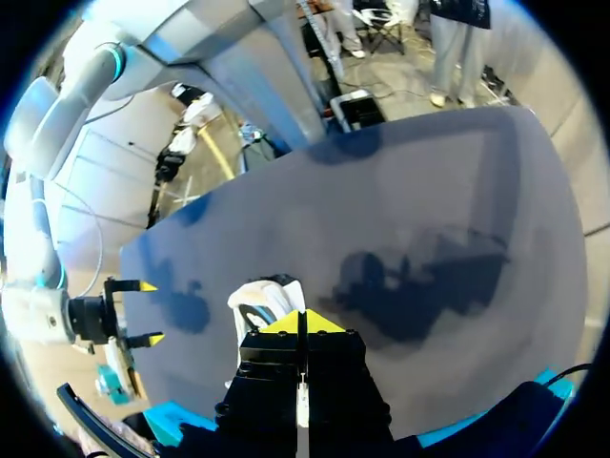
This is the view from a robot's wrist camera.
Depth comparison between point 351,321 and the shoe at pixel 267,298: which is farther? Point 351,321.
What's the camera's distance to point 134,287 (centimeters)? 25.4 centimeters.
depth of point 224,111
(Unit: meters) 1.842 meters.
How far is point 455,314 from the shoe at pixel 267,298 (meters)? 0.295 meters.
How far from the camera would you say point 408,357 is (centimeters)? 25.0 centimeters.
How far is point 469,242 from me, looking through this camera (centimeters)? 24.9 centimeters.
